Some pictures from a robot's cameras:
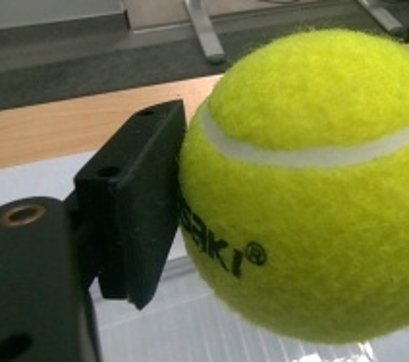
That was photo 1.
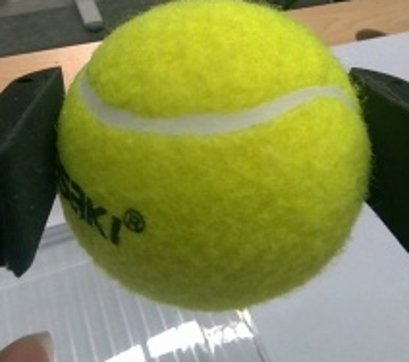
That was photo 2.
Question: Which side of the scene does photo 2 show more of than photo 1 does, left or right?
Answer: right

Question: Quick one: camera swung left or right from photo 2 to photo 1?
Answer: left

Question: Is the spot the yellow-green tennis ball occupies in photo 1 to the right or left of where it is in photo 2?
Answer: right

